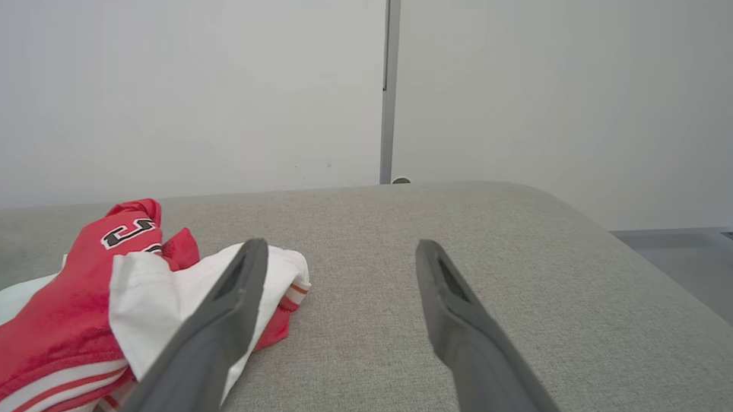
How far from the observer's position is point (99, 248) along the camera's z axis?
0.21 m

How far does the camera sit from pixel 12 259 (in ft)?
1.05

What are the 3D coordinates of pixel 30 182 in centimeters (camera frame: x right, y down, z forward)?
(-62.0, -4.2, 62.9)

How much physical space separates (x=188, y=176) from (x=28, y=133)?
10.92 inches

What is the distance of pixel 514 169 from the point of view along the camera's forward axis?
2.609 ft

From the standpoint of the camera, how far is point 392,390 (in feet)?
0.78

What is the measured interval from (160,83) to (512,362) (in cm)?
67.2

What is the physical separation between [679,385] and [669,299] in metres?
0.10

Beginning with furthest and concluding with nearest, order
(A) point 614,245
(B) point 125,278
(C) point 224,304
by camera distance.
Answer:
1. (A) point 614,245
2. (B) point 125,278
3. (C) point 224,304

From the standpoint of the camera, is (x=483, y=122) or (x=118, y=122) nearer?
(x=118, y=122)

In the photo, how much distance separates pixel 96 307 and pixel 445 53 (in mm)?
630

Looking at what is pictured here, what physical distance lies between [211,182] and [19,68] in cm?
35.5

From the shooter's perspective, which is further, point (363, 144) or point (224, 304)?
point (363, 144)

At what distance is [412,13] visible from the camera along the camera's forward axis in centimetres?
61.0

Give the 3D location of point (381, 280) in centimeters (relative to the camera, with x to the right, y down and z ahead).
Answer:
(1.2, 6.2, 32.1)

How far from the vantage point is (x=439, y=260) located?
9.7cm

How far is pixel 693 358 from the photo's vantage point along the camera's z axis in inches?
10.85

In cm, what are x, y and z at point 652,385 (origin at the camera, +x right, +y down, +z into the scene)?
(18.3, 11.4, 25.3)

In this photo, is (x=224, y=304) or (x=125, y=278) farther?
(x=125, y=278)

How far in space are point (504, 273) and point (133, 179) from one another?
0.65m

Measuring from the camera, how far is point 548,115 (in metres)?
0.75

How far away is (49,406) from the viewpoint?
0.552ft

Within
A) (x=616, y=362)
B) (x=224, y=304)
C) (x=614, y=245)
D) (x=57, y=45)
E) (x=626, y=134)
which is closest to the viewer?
(x=224, y=304)
